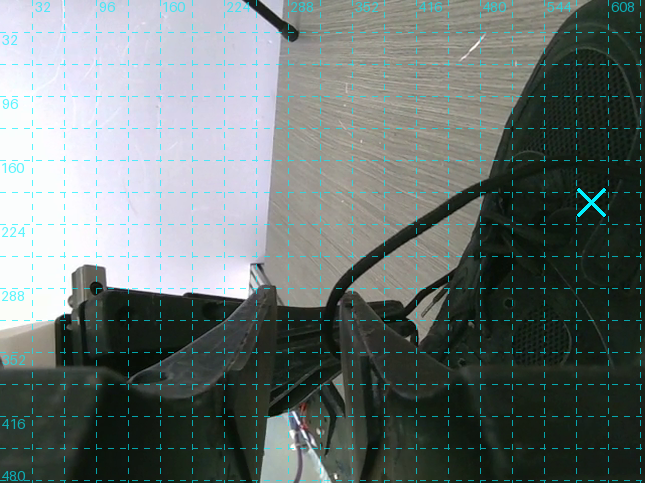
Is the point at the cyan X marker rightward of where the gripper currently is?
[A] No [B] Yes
B

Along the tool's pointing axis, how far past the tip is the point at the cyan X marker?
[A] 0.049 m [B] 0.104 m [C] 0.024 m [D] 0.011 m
C

